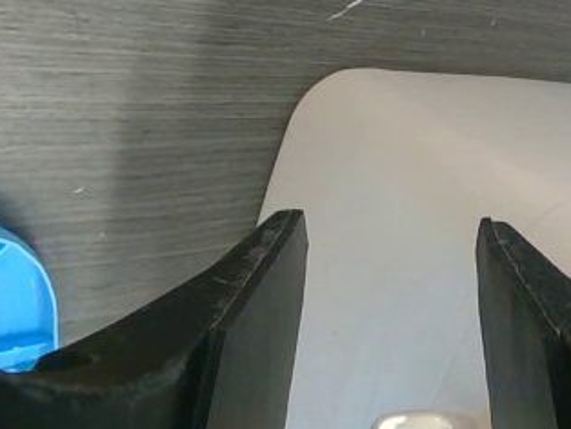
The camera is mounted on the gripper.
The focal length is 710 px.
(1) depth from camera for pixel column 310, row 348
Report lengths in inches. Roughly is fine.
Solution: about 11 inches
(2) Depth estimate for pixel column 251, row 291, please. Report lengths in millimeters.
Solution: about 101 millimeters
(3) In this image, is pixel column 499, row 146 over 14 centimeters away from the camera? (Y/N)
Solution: Y
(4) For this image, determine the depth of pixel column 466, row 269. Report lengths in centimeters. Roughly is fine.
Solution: about 21 centimeters
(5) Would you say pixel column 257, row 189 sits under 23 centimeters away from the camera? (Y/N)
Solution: N
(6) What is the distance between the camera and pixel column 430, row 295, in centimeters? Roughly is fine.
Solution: about 22 centimeters
